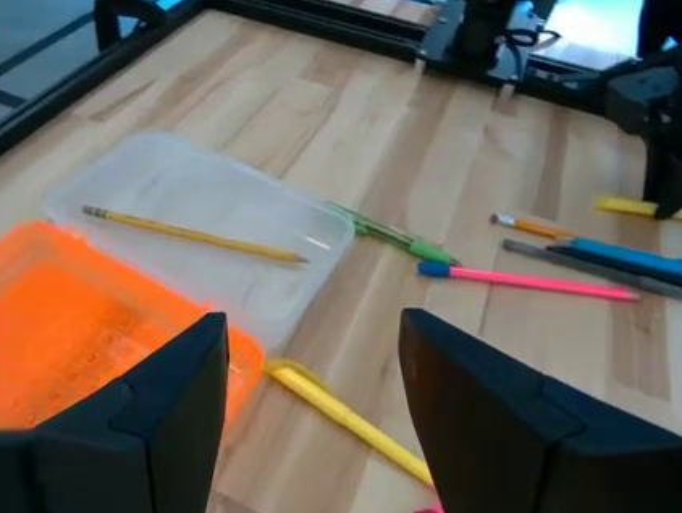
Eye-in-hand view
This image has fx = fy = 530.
<question>Suppose the yellow pen @ (285, 369) is pushed on its right side, camera view. Does it slide toward the grey pen @ (650, 285)?</question>
<answer>no</answer>
<question>A person faces the camera. To push the yellow pencil @ (252, 248) toward the pink pencil @ (432, 269), which way should they slide it, their left or right?</question>
<answer>left</answer>
<question>Were the yellow pencil @ (252, 248) and the grey pen @ (650, 285) swapped, would the camera then see the grey pen @ (650, 285) to the right or left of the yellow pencil @ (252, 248)?</question>
<answer>left</answer>
<question>Zoomed in at the top of this image and scrolling down, which of the yellow pen @ (285, 369) or the yellow pencil @ (252, 248) comes into view first?</question>
<answer>the yellow pencil</answer>
